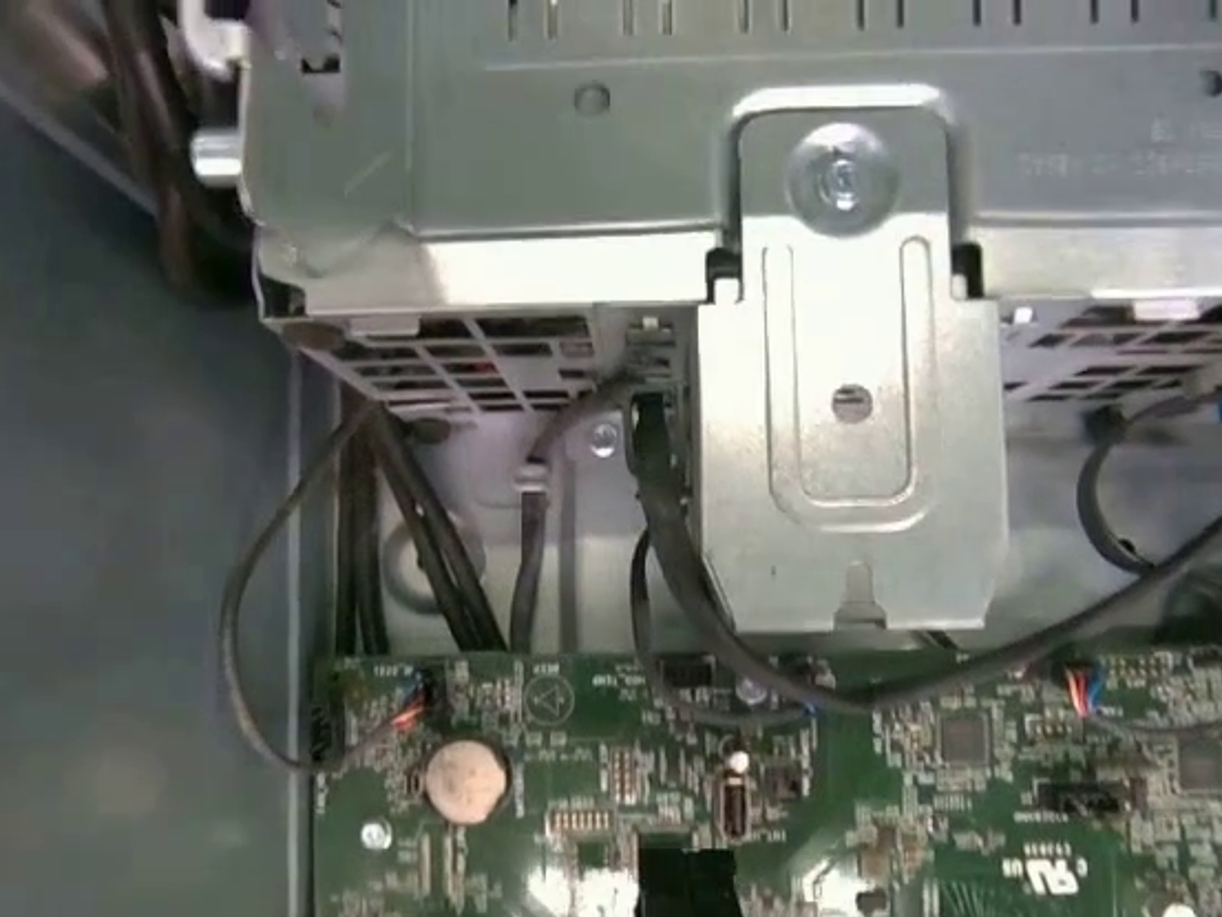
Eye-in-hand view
(1) Getting the metal drive cage to the coin battery means moving it which way on screen, right or left? Answer in JSON.
Solution: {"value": "left"}
(2) relative to the coin battery, is the metal drive cage down or up in the photo
Answer in JSON.
Solution: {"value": "up"}
(3) Does sliding the metal drive cage across to the coin battery bring it closer to the camera or take it farther from the camera? Answer in JSON.
Solution: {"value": "farther"}
(4) Is the coin battery narrow enough for fingers limited to a 0.4 inches opening? Answer in JSON.
Solution: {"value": false}
